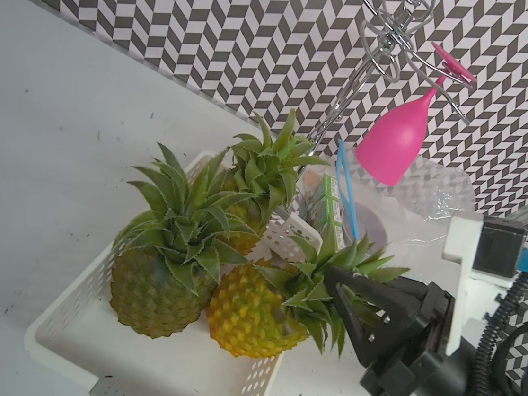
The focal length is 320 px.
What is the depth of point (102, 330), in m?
0.349
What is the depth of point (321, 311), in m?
0.270
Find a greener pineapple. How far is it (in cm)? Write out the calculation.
Pixel: (268, 161)
Endpoints: (233, 153), (290, 201)
Span in pixels = √((290 - 233)² + (201 - 153)²) = 75 px
Physical span ≈ 8.6 cm
Distance from the camera = focal length × physical span / span in pixels = 320 × 8.6 / 75 = 36.7 cm
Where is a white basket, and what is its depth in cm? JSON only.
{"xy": [176, 382], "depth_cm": 36.4}
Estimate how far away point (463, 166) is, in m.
0.794
